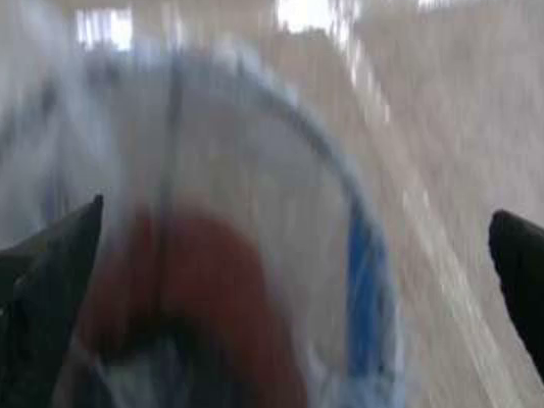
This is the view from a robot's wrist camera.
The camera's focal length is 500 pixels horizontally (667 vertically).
<question>Could you figure out which of the surface at <478, 224> and the surface at <542, 134> is farther away? Answer in a sentence.</question>
<answer>That would be the surface at <542, 134>.</answer>
<question>What's the distance from my viewpoint to the surface at <432, 168>? Tell me briefly.</question>
<answer>67.9 centimetres, roughly.</answer>
<question>How far is the surface at <428, 119> from where the picture was taken? Answer in a sentence.</question>
<answer>It's roughly 71.5 centimetres from the lens.</answer>
<question>If I'm looking through this camera, how far away is the surface at <421, 175>? Answer in a sentence.</question>
<answer>I'd say 66.9 centimetres.</answer>
<question>The surface at <501, 62> closer than 170 centimetres to the lens?</question>
<answer>yes</answer>
<question>What depth would a depth sensor at the camera report for the surface at <459, 339>? Tell me briefly.</question>
<answer>Somewhere near 58.3 centimetres.</answer>
